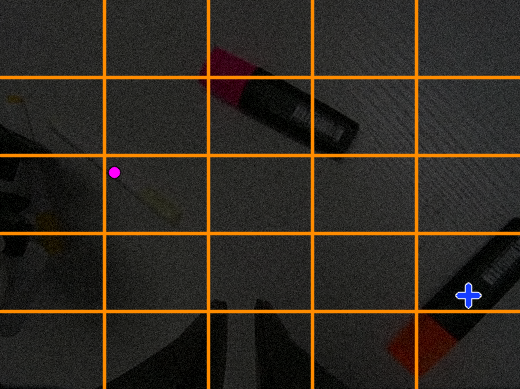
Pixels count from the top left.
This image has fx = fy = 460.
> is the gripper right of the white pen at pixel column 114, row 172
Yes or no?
Yes.
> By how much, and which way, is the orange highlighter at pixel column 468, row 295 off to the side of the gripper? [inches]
Right by 4.8 in.
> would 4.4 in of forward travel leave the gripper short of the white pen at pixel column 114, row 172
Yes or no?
Yes.
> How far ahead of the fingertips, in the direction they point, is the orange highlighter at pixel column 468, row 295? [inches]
2.6 in.
